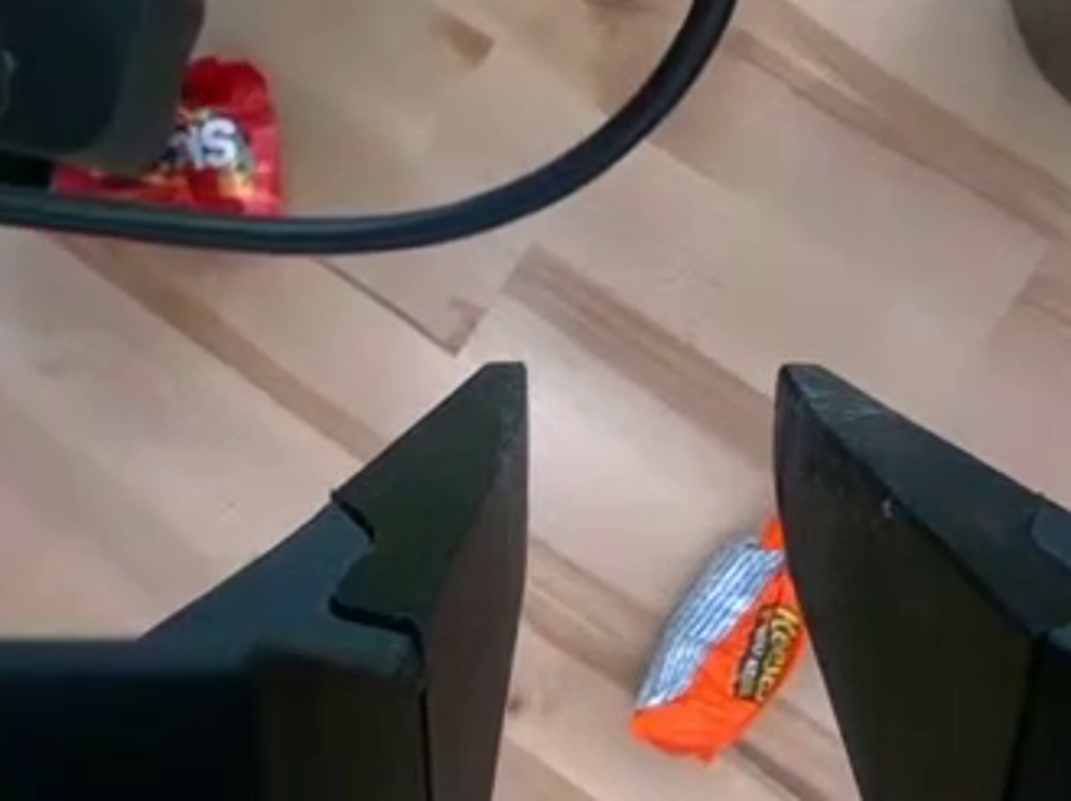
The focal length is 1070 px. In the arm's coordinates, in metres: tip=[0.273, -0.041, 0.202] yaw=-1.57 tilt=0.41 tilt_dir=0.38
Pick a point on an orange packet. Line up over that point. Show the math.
Orange packet: at (717, 636)
Spot straight below the gripper: (727, 323)
Offset right in the image ≈ -0.002 m
Offset up in the image ≈ -0.088 m
Image right, in the arm's axes = (cos(yaw), sin(yaw)) = (cos(-1.57), sin(-1.57)) = (0.001, -1.000)
Image up, in the arm's axes = (-sin(yaw), cos(yaw)) = (1.000, 0.001)
Move = offset right · image right + offset up · image up = -0.002 · (0.001, -1.000) + (-0.088) · (1.000, 0.001) = (-0.088, 0.002) m
Target = tip + move = (0.273, -0.041) + (-0.088, 0.002) = (0.185, -0.039) m
Length of the move = √((-0.088)² + 0.002²) = 0.088 m
Lined up before moving (within 0.02 m)? 0.088 ≥ 0.02, so no
